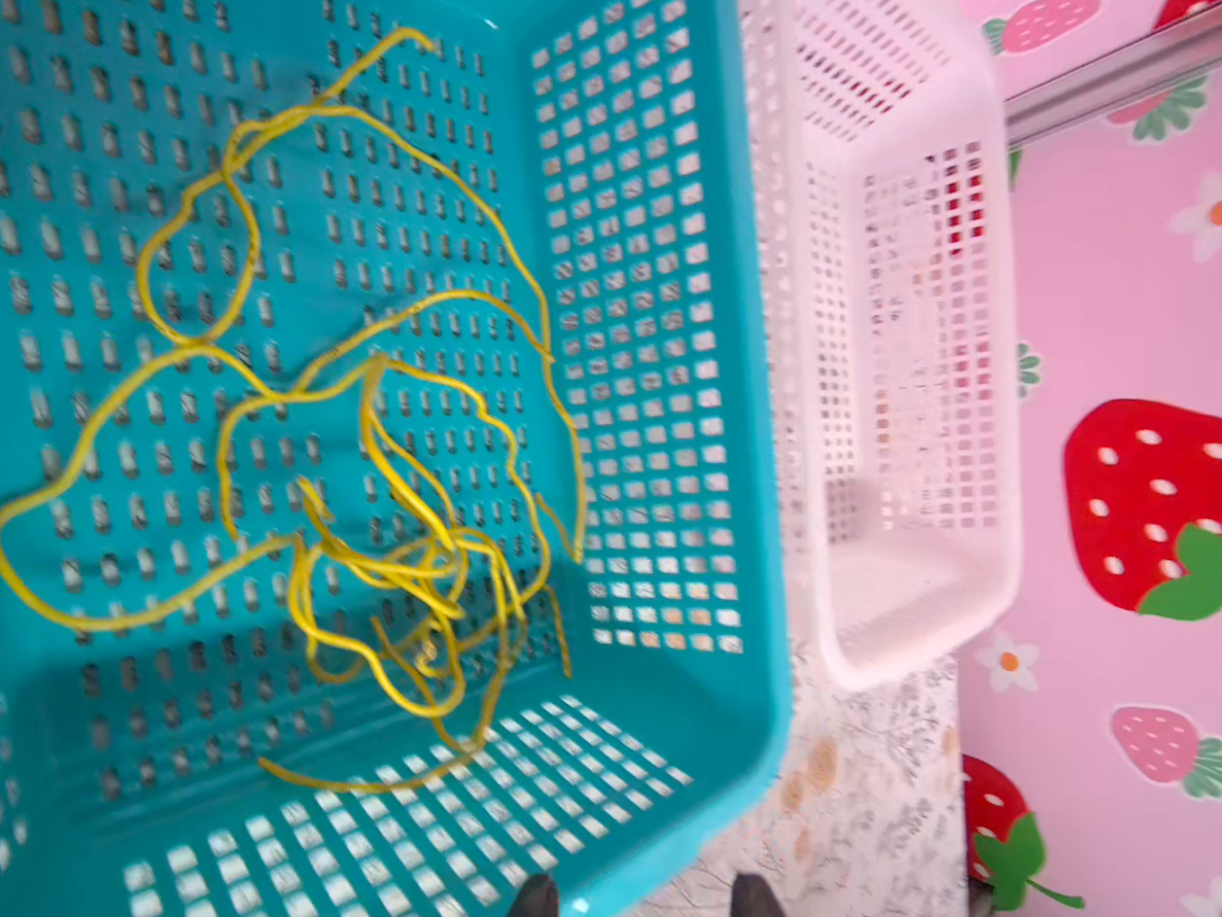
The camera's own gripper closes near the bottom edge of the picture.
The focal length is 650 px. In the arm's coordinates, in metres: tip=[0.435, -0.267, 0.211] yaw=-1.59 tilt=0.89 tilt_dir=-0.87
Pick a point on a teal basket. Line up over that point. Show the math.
Teal basket: pixel (52, 899)
Going straight down, the gripper lands at: (276, 724)
Error right in the image: about -0.058 m
Error up in the image: about -0.032 m
Image right, in the arm's axes = (cos(yaw), sin(yaw)) = (cos(-1.59), sin(-1.59)) = (-0.019, -1.000)
Image up, in the arm's axes = (-sin(yaw), cos(yaw)) = (1.000, -0.019)
Move = error right * image right + error up * image up = -0.058 * (-0.019, -1.000) + (-0.032) * (1.000, -0.019) = (-0.031, 0.059) m
Goal = tip + move = (0.435, -0.267) + (-0.031, 0.059) = (0.404, -0.208) m
Distance to move = sqrt((-0.031)^2 + 0.059^2) = 0.067 m
Lined up already (within 0.02 m)? 0.067 >= 0.02, so no
